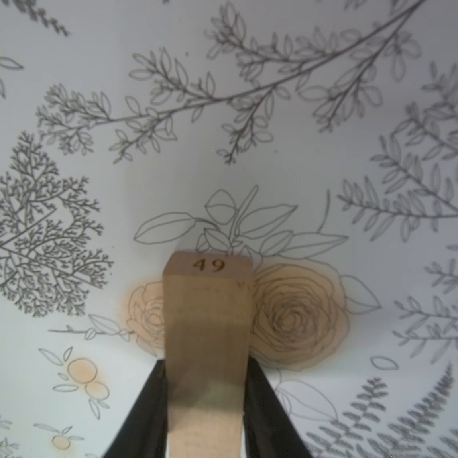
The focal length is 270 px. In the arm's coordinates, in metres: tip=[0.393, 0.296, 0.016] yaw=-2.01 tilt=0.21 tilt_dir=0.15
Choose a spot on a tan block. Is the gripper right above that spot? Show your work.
Tan block: at (207, 310)
Spot straight below the gripper: (204, 373)
Error right in the image ≈ 0.002 m
Error up in the image ≈ 0.031 m
Image right, in the arm's axes = (cos(yaw), sin(yaw)) = (cos(-2.01), sin(-2.01)) = (-0.425, -0.905)
Image up, in the arm's axes = (-sin(yaw), cos(yaw)) = (0.905, -0.425)
Move = error right × image right + error up × image up = 0.002 × (-0.425, -0.905) + 0.031 × (0.905, -0.425) = (0.027, -0.015) m
Goal = tip + move = (0.393, 0.296) + (0.027, -0.015) = (0.420, 0.281) m
Distance to move = √(0.027² + (-0.015)²) = 0.031 m
Lined up (within 0.02 m)? 0.031 ≥ 0.02, so no
